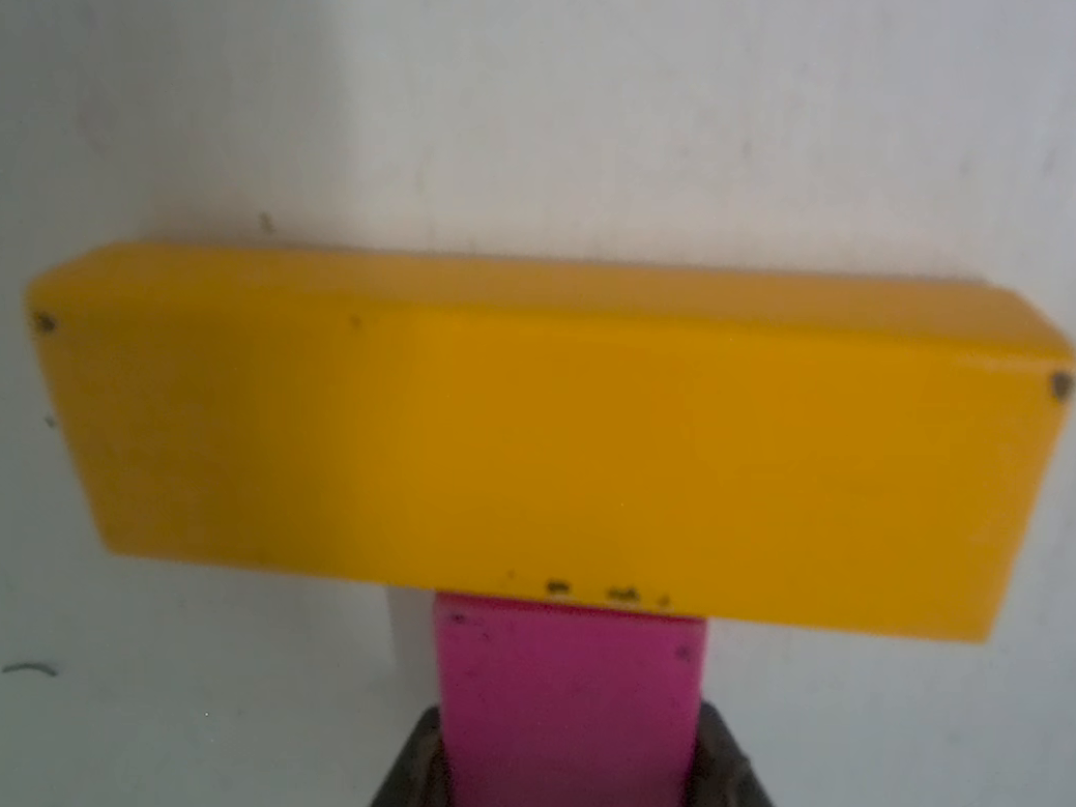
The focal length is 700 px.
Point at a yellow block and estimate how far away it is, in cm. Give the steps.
Pixel: (740, 444)
Edges: (46, 379), (1043, 468)
Size in pixels = √((1043 − 46)² + (468 − 379)²) = 1001 px
Physical size ≈ 9.0 cm
Depth = focal length × physical size ÷ size in pixels = 700 × 9.0 ÷ 1001 = 6.3 cm
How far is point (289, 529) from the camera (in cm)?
7.1
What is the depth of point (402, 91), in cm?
6.6
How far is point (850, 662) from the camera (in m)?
0.089
